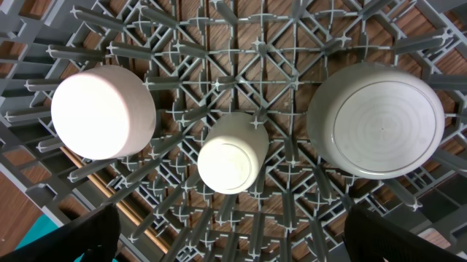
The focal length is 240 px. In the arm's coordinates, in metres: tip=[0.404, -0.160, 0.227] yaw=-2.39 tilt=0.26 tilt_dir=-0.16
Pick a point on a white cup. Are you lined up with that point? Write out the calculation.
White cup: pixel (103, 102)
Going straight down, the gripper lands at: (255, 135)
Gap right in the picture ≈ -0.164 m
Gap up in the picture ≈ 0.027 m
Picture right, in the arm's axes = (cos(yaw), sin(yaw)) = (cos(-2.39), sin(-2.39)) = (-0.731, -0.683)
Picture up, in the arm's axes = (-sin(yaw), cos(yaw)) = (0.683, -0.731)
Move = gap right * picture right + gap up * picture up = -0.164 * (-0.731, -0.683) + 0.027 * (0.683, -0.731) = (0.138, 0.092) m
Goal = tip + move = (0.404, -0.160) + (0.138, 0.092) = (0.542, -0.068) m
Length of the move = sqrt(0.138^2 + 0.092^2) = 0.166 m
Lined up (within 0.02 m)? 0.166 >= 0.02, so no
